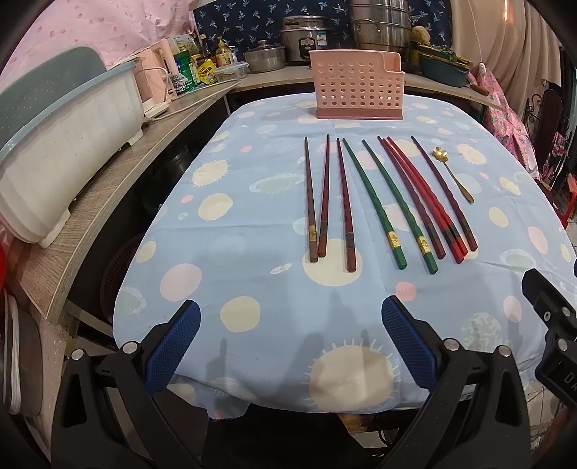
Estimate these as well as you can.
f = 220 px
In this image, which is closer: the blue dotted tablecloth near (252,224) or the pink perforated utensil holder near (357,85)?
The blue dotted tablecloth.
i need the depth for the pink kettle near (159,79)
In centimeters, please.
51.1 cm.
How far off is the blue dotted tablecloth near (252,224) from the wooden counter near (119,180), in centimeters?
22.7 cm.
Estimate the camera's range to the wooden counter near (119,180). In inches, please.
10.1 in.
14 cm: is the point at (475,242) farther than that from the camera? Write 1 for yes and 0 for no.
1
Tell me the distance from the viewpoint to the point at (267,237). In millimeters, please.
226 mm.
